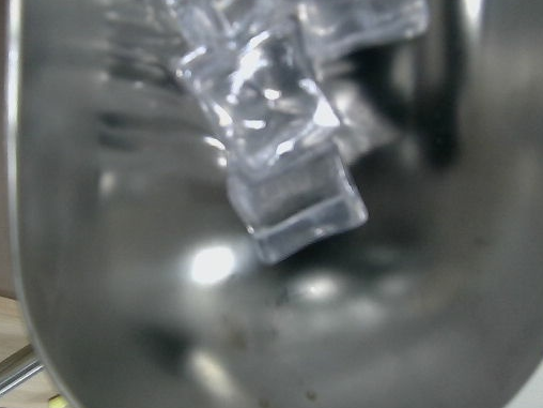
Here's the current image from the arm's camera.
Query: Determine whether the surface at <78, 349> is positioned farther from the camera than the surface at <244, 376>. Reply YES or NO.
Result: NO
Query: What's the range from the camera to the scoop at <119, 290>, in m?
Result: The depth of the scoop at <119, 290> is 0.198 m.
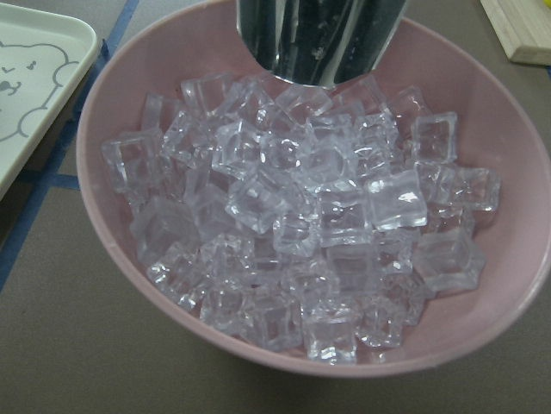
Query: Determine whether the surface at <400, 363> is positioned farther from the camera than the surface at <305, 159>. Reply YES or NO.
Result: NO
Query: What's the range from the camera to the ice at <301, 216>, in m?
Result: The depth of the ice at <301, 216> is 0.188 m.
